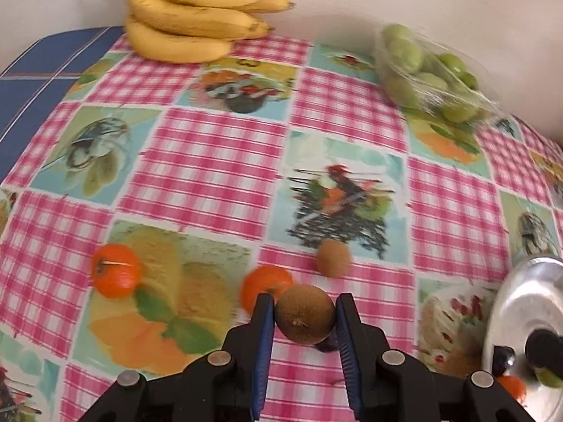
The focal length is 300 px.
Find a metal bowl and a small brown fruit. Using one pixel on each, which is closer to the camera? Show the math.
Metal bowl: at (541, 294), depth ≈ 23.8 cm
Small brown fruit: at (304, 316), depth ≈ 11.3 cm
Compare the depths: 11.3 < 23.8
Answer: small brown fruit
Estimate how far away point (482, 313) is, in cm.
22.1
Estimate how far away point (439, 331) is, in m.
0.209
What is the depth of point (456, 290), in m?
0.228
